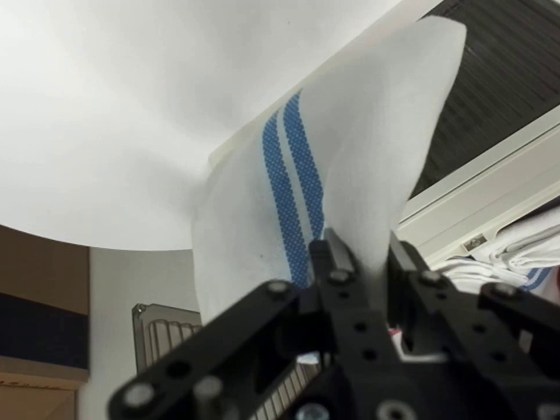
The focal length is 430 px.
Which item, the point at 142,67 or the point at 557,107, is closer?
the point at 557,107

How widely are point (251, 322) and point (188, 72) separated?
0.473m

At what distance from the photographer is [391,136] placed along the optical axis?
14.7 centimetres

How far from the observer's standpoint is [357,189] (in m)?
0.149

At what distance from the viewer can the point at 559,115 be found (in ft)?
1.236

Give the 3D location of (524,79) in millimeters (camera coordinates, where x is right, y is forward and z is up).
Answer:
(233, 408, 125)

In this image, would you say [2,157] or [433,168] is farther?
[2,157]

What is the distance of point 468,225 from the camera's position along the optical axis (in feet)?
1.267

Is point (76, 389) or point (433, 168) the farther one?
point (76, 389)

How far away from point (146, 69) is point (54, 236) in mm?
336

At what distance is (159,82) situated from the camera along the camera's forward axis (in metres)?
0.522

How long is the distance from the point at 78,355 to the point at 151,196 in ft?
2.158

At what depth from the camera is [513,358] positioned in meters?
0.089

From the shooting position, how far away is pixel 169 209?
0.714 metres

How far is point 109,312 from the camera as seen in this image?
1.147 metres

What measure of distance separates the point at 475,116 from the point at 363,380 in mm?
405

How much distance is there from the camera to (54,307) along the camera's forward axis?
44.34 inches

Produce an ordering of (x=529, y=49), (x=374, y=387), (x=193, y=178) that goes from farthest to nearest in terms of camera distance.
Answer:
(x=193, y=178), (x=529, y=49), (x=374, y=387)

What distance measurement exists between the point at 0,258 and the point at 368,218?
4.003 ft

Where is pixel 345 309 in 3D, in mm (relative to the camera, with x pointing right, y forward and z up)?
(16, 106, -25)

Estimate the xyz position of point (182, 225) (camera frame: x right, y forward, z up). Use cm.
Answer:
(-17.3, 75.7, -2.7)

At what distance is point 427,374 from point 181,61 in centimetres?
49.0

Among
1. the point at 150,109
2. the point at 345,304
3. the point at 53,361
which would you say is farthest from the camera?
the point at 53,361
